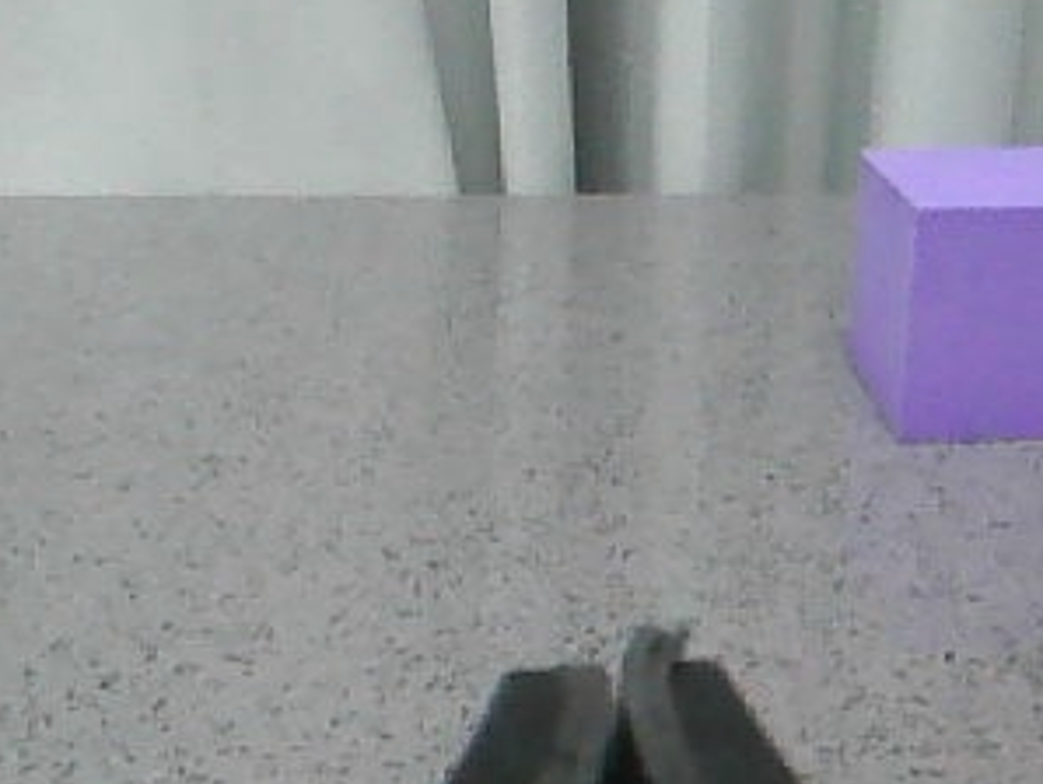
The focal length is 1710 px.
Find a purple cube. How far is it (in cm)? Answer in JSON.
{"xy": [1006, 264], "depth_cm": 41.1}
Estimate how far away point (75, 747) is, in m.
0.298
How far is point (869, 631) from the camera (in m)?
0.336
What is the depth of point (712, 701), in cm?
11.2
